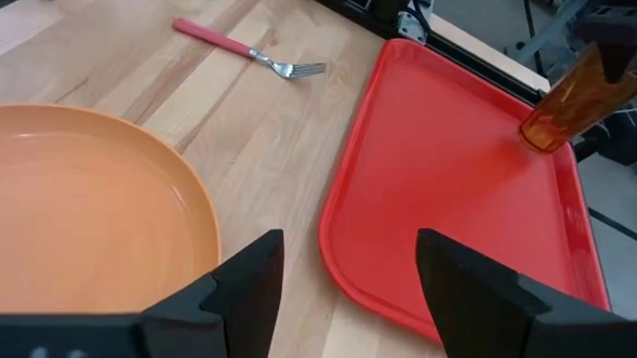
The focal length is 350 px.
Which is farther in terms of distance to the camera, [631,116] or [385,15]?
[631,116]

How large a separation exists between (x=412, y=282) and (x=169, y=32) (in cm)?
38.7

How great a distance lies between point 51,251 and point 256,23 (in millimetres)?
369

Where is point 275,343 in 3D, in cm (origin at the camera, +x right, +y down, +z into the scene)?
(-3.3, 12.6, 26.5)

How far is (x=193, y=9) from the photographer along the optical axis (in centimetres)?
44.6

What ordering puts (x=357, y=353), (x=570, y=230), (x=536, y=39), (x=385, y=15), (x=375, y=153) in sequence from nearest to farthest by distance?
(x=357, y=353)
(x=375, y=153)
(x=570, y=230)
(x=385, y=15)
(x=536, y=39)

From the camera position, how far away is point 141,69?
364 millimetres

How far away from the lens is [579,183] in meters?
0.502

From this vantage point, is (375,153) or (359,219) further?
(375,153)

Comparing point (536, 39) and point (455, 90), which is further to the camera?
point (536, 39)

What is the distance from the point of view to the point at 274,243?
0.092 m

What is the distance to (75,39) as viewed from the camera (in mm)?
354

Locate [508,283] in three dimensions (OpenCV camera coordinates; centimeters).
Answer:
(3.8, 2.1, 6.9)

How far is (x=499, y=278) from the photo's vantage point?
71 mm

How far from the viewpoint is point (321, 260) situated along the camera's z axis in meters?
0.319

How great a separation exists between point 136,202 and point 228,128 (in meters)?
0.121

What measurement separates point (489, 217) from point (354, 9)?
1.226 feet

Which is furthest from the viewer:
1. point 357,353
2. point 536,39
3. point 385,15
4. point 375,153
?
point 536,39

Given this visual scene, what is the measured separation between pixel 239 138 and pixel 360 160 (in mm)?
138

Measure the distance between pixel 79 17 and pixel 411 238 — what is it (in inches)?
16.78

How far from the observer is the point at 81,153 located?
28.4 cm

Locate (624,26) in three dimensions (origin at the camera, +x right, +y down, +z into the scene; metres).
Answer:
(0.276, -0.138, 0.318)

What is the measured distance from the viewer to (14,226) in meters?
0.244
